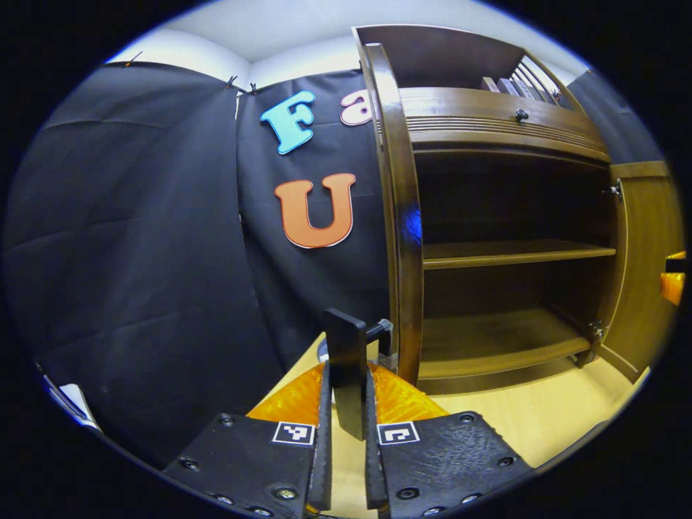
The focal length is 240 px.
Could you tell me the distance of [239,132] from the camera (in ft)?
2.368

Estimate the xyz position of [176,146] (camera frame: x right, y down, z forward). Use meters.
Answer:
(-0.560, -0.422, 0.517)

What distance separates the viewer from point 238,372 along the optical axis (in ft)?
2.248

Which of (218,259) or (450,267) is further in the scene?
(218,259)

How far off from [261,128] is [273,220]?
453 mm

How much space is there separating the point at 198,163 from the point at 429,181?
734 millimetres

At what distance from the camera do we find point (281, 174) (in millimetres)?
791

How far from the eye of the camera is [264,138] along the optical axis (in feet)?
2.490

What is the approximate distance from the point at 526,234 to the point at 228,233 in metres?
0.948

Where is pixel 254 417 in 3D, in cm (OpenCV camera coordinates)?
(-4.0, 7.6, 7.1)

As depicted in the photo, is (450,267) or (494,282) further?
(494,282)

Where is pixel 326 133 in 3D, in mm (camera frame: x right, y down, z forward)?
(-79, -544, 758)

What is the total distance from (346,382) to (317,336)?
0.852m

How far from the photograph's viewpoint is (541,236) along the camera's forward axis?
1.692ft

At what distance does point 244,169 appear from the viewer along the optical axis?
2.452 feet

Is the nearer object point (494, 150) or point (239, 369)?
point (494, 150)

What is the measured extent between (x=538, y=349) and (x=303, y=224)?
84.3 centimetres

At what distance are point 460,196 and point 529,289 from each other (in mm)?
413

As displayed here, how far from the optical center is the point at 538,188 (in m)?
0.484

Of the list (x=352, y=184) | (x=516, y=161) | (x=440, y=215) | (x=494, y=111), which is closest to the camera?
(x=494, y=111)

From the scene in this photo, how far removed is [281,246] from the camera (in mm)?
821

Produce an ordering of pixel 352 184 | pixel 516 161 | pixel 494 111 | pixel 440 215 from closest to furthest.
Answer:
1. pixel 494 111
2. pixel 516 161
3. pixel 440 215
4. pixel 352 184

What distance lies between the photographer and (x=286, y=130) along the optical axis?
2.487 ft
